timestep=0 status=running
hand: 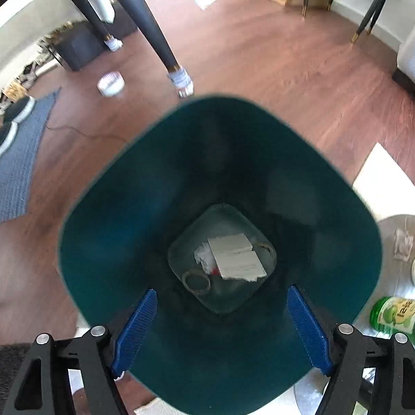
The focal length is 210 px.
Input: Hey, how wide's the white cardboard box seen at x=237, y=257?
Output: 70 mm
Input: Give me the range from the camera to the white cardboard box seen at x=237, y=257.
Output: 363 mm
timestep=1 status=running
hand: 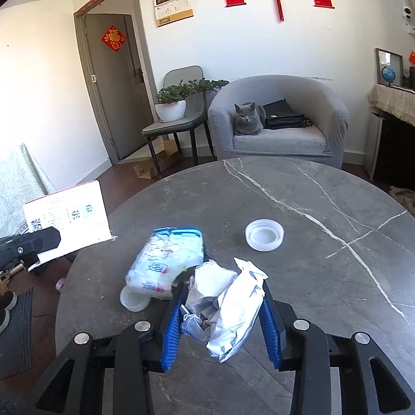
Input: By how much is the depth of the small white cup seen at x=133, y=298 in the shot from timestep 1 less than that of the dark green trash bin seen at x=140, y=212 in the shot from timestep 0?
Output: 48 mm
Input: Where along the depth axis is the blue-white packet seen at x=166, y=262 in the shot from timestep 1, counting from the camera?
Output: 169 mm
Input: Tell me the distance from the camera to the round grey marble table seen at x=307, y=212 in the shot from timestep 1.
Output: 250 mm
